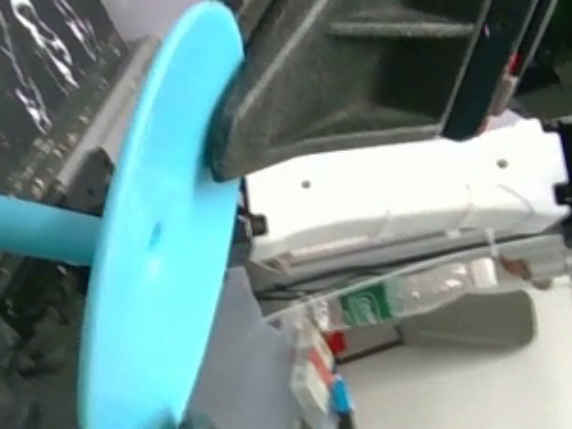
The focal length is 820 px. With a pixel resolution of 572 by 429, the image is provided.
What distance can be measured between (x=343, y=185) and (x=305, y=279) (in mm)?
387

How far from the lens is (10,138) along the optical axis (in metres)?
0.56

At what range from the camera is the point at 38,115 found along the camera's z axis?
596mm

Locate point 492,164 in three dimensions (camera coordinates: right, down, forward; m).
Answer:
(0.123, -0.029, 0.544)

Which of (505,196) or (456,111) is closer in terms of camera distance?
(456,111)

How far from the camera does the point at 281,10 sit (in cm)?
14.7

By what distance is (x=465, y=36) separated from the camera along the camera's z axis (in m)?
0.19

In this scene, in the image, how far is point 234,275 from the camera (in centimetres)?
86.3

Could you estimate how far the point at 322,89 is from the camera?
0.17 meters

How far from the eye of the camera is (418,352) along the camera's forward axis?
10.417 ft

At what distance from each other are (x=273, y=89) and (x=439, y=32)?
0.06 metres

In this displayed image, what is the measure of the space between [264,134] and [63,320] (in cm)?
43.2

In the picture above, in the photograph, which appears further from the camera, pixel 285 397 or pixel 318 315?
pixel 318 315

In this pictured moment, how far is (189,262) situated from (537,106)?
22.2 centimetres

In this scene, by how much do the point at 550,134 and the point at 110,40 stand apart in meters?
0.38

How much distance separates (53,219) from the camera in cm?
12.7

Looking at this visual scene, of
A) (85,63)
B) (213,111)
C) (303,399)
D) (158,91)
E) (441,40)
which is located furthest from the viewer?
(303,399)

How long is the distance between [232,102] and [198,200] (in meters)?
0.02

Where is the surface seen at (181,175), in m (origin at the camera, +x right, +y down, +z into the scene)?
(-0.016, -0.006, 0.126)

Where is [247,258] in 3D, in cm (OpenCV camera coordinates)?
(-2.6, 2.9, 53.9)

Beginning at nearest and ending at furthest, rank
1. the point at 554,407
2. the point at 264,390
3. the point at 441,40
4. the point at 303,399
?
the point at 441,40 < the point at 264,390 < the point at 303,399 < the point at 554,407

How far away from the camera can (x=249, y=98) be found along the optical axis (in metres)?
0.14

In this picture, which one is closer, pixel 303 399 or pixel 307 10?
pixel 307 10
